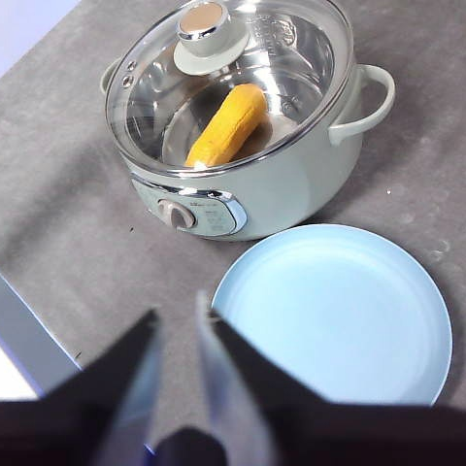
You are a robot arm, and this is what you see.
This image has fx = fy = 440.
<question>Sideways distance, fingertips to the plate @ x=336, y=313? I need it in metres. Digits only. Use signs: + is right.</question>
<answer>+0.140</answer>
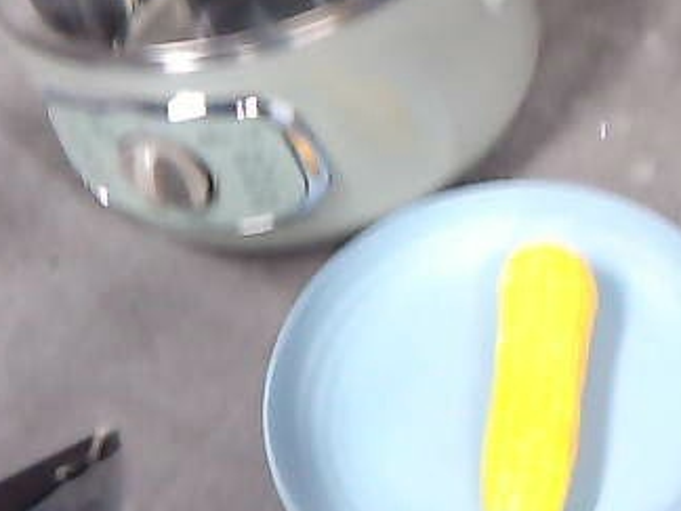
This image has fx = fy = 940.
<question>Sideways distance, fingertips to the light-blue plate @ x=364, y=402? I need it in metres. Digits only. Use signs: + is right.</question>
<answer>-0.041</answer>
